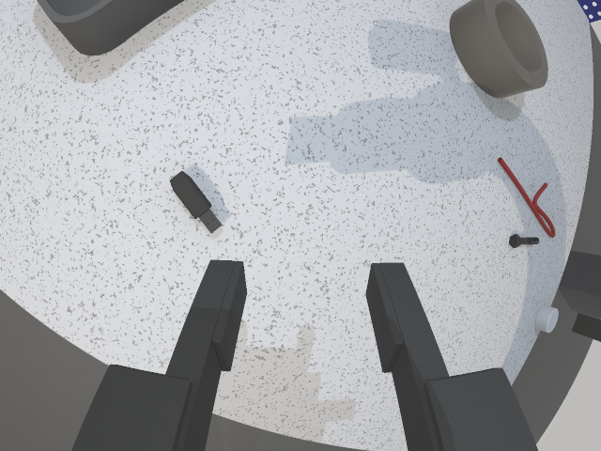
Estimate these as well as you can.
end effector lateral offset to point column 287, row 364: 11 mm left
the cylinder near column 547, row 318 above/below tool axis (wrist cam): 182 mm down
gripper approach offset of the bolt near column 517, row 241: 142 mm
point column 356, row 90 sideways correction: 36 mm right
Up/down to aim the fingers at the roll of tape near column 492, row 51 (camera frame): up
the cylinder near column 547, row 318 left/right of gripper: right
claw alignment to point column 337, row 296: 23 mm right, 90 mm down
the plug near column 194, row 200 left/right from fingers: 61 mm left
